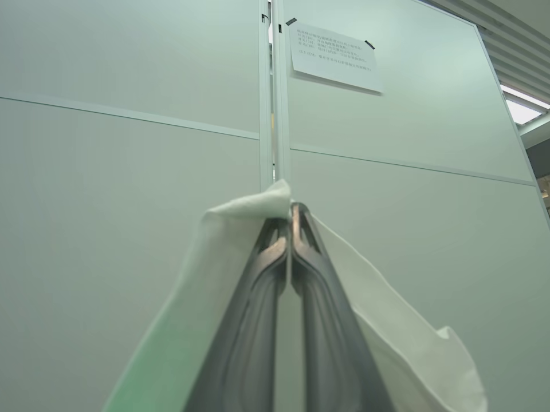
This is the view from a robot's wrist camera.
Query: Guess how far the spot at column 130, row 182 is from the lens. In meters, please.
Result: Close to 0.480 meters.
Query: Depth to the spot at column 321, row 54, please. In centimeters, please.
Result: I'd say 72.9 centimeters.
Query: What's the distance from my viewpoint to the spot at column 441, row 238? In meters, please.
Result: Depth: 0.681 meters.
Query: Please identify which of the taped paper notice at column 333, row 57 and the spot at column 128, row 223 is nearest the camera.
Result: Should be the spot at column 128, row 223.
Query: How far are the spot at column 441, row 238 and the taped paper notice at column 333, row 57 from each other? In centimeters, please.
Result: I'd say 54.8 centimeters.
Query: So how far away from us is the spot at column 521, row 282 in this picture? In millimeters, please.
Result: 726 millimeters, roughly.
